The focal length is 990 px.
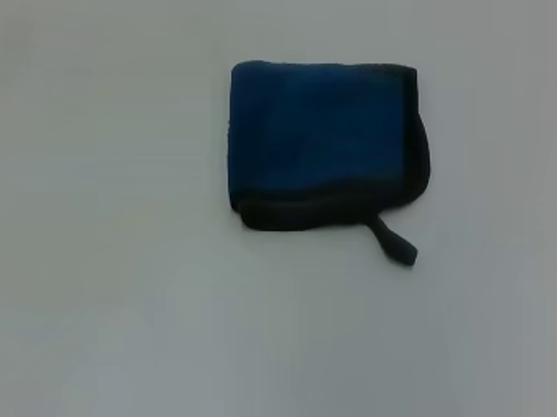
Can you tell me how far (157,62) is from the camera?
63.8 cm

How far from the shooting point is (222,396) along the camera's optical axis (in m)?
0.51

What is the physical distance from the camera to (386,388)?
20.32 inches

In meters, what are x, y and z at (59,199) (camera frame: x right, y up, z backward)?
(-0.128, 0.006, -0.574)

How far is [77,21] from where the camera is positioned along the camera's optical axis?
2.152 ft

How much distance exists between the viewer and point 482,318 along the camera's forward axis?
0.54 m

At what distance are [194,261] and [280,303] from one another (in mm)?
55

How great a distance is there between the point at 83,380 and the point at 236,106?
19.3cm

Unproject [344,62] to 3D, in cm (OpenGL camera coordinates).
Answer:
(4.1, 9.2, -64.5)

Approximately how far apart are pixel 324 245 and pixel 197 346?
9.6 centimetres

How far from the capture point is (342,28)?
66.2 cm

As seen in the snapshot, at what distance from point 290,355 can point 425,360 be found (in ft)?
0.23

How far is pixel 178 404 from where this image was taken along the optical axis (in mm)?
504

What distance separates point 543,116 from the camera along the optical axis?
0.63m

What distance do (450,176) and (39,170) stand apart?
243 mm

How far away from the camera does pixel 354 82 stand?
2.012ft

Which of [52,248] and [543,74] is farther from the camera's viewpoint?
[543,74]

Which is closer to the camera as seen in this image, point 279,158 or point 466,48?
point 279,158

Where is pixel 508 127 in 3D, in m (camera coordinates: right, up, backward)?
(0.138, 0.048, -0.620)

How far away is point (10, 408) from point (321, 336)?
16.8cm

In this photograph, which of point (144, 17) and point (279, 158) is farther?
point (144, 17)
